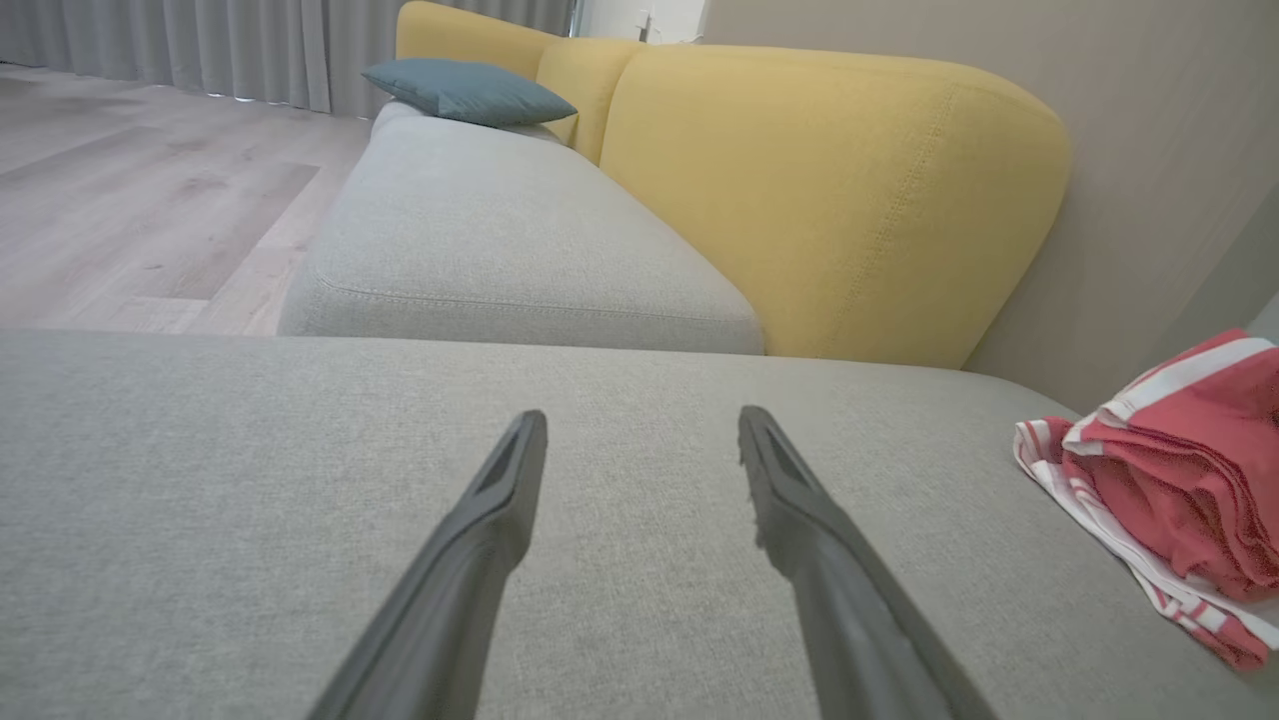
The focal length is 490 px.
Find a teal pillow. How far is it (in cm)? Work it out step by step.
Pixel: (477, 93)
Edges: (364, 72), (575, 111)
Span in pixels = √((575 − 364)² + (111 − 72)²) = 215 px
Actual span ≈ 64.7 cm
Distance = focal length × actual span ÷ span in pixels = 490 × 64.7 ÷ 215 = 147.5 cm
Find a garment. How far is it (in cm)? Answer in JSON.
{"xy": [1156, 471], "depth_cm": 28.4}
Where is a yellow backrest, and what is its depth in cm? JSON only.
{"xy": [854, 173], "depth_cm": 57.8}
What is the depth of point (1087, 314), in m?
0.614
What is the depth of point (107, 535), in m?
0.164
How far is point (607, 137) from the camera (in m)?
1.405
